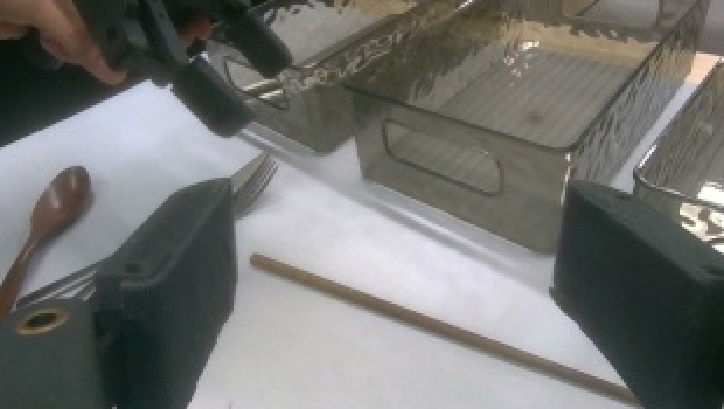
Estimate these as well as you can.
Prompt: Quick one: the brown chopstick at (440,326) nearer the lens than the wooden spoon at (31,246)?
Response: Yes

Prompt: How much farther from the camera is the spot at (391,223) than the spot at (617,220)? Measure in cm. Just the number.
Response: 25.3

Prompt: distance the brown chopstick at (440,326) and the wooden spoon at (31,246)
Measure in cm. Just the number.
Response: 29.3

